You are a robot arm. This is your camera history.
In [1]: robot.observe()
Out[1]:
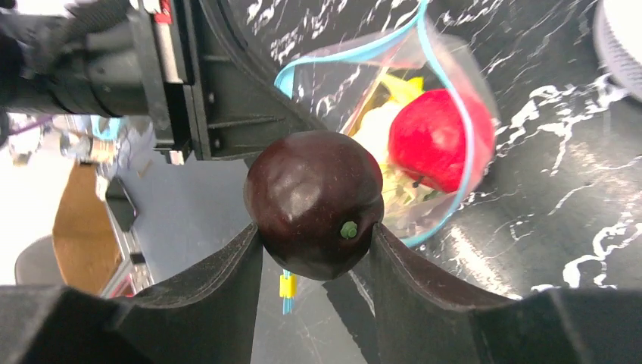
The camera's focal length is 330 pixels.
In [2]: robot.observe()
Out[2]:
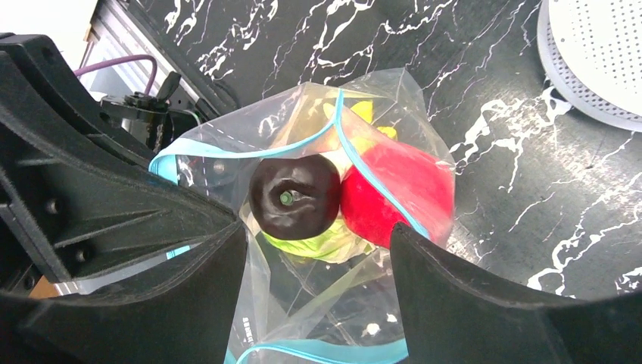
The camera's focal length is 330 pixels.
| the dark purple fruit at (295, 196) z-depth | 7.3 in |
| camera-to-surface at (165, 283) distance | 3.1 in |
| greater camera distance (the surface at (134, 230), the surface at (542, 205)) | the surface at (542, 205) |
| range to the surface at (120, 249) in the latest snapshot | 6.5 in |
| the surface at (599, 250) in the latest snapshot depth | 11.5 in |
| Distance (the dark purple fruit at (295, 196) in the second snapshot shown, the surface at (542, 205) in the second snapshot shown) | 10.1 in |
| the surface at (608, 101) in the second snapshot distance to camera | 9.1 in |
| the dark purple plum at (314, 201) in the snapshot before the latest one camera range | 4.7 in |
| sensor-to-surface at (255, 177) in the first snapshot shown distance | 5.2 in |
